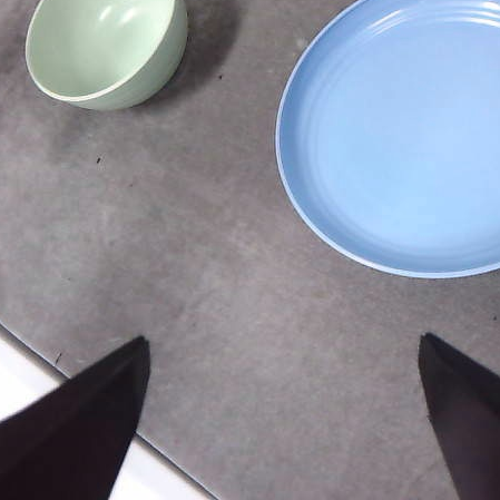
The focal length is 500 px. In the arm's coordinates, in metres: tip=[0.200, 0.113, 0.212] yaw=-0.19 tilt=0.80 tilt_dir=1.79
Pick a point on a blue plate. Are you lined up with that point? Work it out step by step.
Blue plate: pixel (454, 113)
Going straight down, the gripper lands at: (409, 388)
Gap right in the picture ≈ 0.043 m
Gap up in the picture ≈ 0.168 m
Picture right, in the arm's axes = (cos(yaw), sin(yaw)) = (cos(-0.19), sin(-0.19)) = (0.982, -0.189)
Picture up, in the arm's axes = (-sin(yaw), cos(yaw)) = (0.189, 0.982)
Move = gap right × picture right + gap up × picture up = 0.043 × (0.982, -0.189) + 0.168 × (0.189, 0.982) = (0.074, 0.157) m
Goal = tip + move = (0.200, 0.113) + (0.074, 0.157) = (0.274, 0.270) m
Length of the move = √(0.074² + 0.157²) = 0.174 m
Lined up (within 0.02 m)? 0.174 ≥ 0.02, so no
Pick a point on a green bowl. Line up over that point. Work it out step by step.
Green bowl: pixel (105, 43)
Going straight down, the gripper lands at: (409, 388)
Gap right in the picture ≈ -0.232 m
Gap up in the picture ≈ 0.287 m
Picture right, in the arm's axes = (cos(yaw), sin(yaw)) = (cos(-0.19), sin(-0.19)) = (0.982, -0.189)
Picture up, in the arm's axes = (-sin(yaw), cos(yaw)) = (0.189, 0.982)
Move = gap right × picture right + gap up × picture up = -0.232 × (0.982, -0.189) + 0.287 × (0.189, 0.982) = (-0.174, 0.326) m
Goal = tip + move = (0.200, 0.113) + (-0.174, 0.326) = (0.026, 0.439) m
Length of the move = √((-0.174)² + 0.326²) = 0.370 m
Lined up before moving (within 0.02 m)? 0.370 ≥ 0.02, so no
